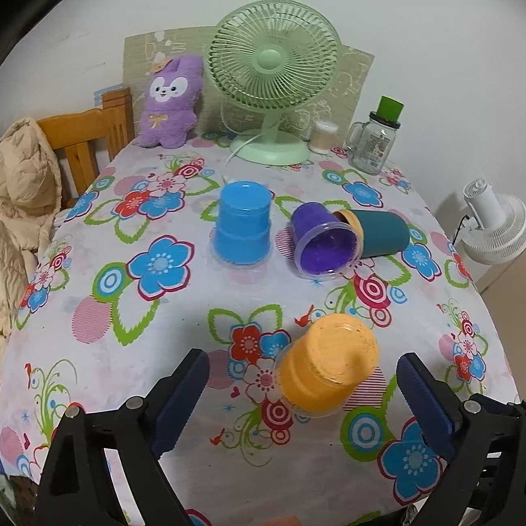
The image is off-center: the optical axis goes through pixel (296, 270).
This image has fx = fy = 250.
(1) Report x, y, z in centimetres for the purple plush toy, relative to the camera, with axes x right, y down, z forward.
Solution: [-26.2, -36.2, 35.5]
